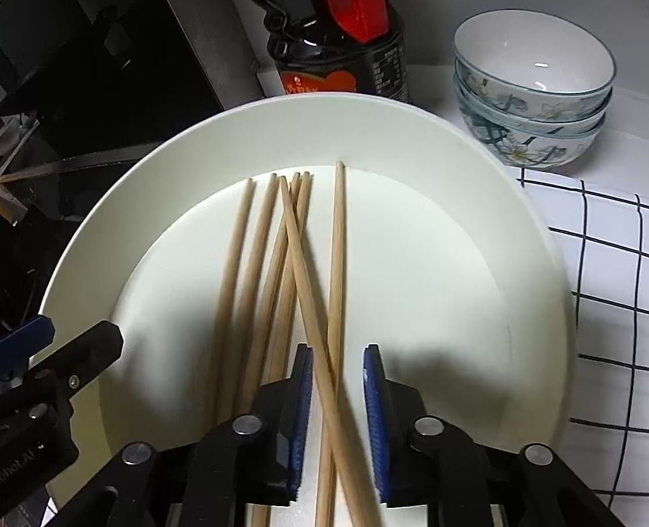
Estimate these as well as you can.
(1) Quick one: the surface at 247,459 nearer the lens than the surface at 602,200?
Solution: yes
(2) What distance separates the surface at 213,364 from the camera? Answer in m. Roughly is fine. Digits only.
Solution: 0.19
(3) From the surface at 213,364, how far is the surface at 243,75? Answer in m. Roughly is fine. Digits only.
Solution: 0.28
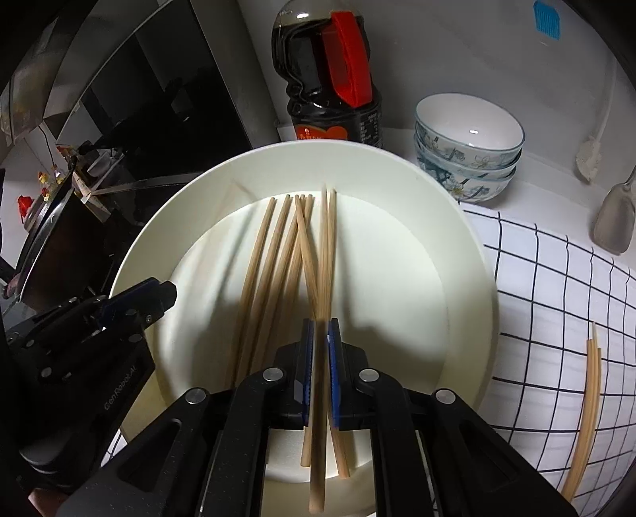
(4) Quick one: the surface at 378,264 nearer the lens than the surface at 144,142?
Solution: yes
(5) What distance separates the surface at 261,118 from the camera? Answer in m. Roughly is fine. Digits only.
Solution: 0.29
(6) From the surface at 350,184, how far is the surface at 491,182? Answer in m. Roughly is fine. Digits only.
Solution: 0.14
